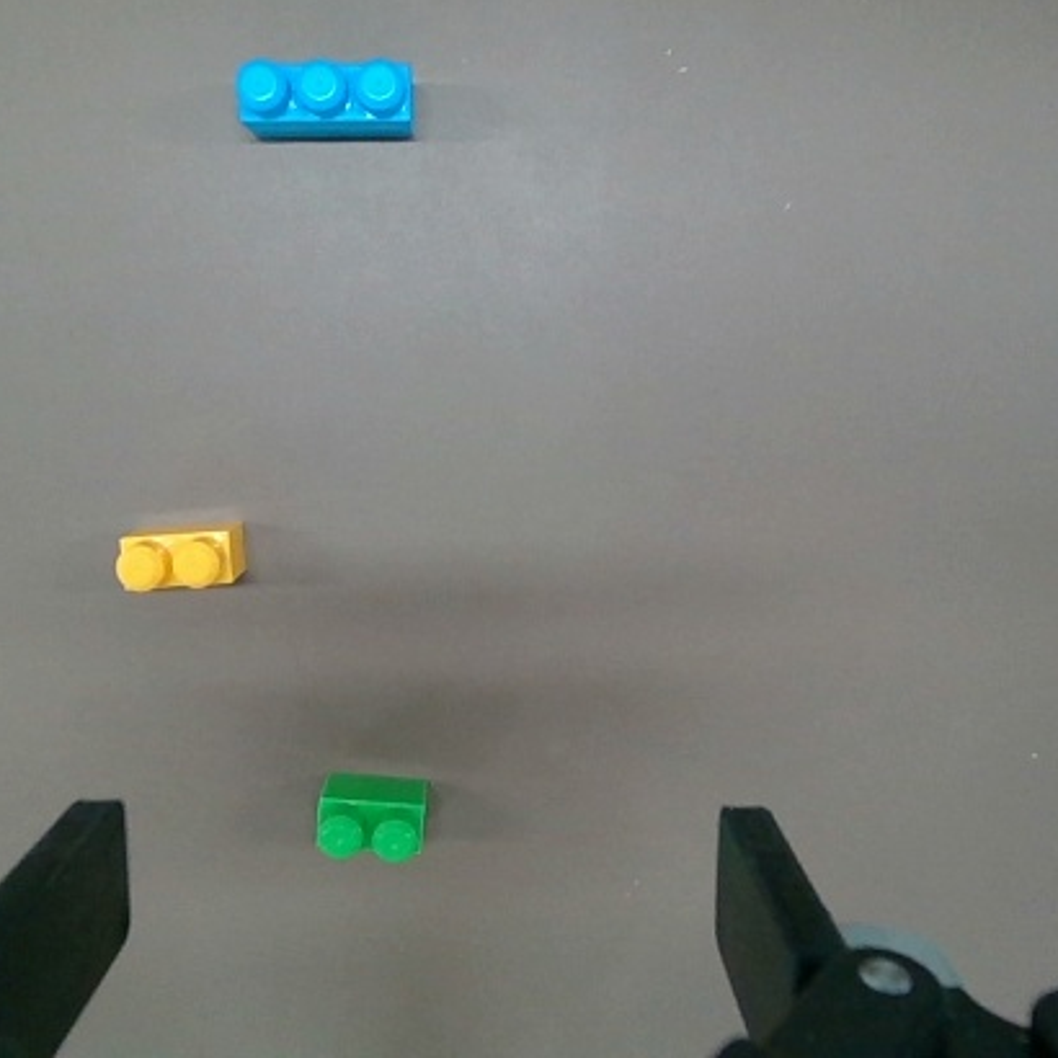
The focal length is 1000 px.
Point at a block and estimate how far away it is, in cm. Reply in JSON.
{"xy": [323, 101], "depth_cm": 54.5}
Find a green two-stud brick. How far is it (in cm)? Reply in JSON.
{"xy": [365, 811], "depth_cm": 58.9}
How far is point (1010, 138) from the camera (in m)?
0.597
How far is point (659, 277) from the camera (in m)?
0.600
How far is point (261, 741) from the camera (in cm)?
62.4
